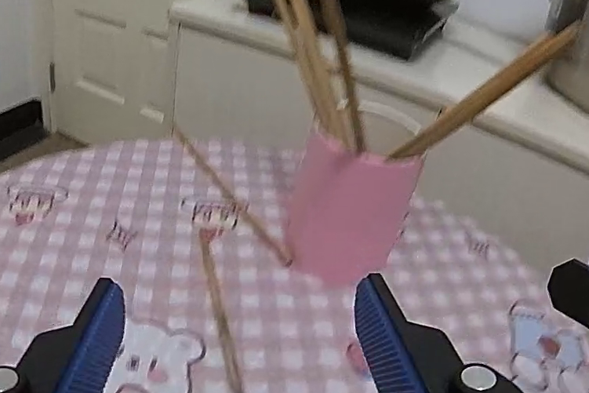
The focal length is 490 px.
To be in the horizontal centre of the wrist-camera image, the pink-and-white checked cloth at (20,246) would need to be nudged to the right.
The pink cup at (351,200) is offset from the thin wooden chopstick at (259,228), in the camera's directions, by 2.2 inches to the right, 1.1 inches up and 3.3 inches back.
